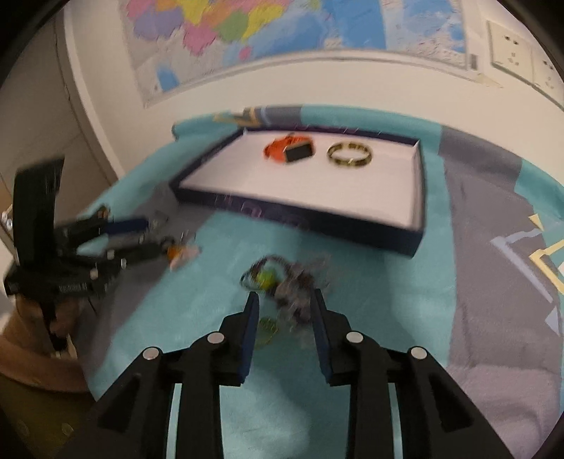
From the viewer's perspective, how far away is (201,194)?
9.09 inches

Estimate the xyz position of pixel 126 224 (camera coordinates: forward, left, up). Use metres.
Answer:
(0.197, 0.179, 0.023)

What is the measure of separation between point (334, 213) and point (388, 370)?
12.1 cm

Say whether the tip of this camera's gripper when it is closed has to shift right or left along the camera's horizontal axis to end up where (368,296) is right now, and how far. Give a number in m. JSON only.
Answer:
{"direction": "right", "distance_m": 0.060}

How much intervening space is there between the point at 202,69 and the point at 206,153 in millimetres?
306

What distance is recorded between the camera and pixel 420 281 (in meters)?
0.14

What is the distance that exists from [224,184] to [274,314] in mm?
197

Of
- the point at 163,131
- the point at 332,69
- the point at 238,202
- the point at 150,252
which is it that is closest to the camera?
the point at 150,252

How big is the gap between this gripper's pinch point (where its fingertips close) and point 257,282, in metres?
0.04

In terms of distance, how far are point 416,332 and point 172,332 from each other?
184 millimetres

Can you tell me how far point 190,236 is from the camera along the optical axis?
8.81 inches

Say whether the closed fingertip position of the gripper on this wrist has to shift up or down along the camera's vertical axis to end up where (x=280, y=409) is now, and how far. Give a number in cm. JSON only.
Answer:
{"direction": "down", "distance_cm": 6.4}

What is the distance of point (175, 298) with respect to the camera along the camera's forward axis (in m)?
0.17

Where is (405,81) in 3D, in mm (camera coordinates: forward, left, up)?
(228, -195, 259)

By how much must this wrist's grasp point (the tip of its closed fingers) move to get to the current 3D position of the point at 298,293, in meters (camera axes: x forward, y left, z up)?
(0.024, -0.010, 0.001)

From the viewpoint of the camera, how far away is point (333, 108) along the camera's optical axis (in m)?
0.33

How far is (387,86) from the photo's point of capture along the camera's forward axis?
252 millimetres

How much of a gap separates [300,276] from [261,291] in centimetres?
3.2

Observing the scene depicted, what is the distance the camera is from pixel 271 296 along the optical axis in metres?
0.16

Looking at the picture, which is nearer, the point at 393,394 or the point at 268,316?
the point at 393,394

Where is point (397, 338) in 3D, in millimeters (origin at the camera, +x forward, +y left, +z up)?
(118, -75, -62)

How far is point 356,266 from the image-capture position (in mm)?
162

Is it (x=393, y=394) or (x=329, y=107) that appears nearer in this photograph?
(x=393, y=394)

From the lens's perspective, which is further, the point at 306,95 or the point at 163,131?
the point at 163,131

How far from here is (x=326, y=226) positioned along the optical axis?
176mm

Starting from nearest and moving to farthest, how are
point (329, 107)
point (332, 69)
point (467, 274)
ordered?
point (467, 274) → point (332, 69) → point (329, 107)

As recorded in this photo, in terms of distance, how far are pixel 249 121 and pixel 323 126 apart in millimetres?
212
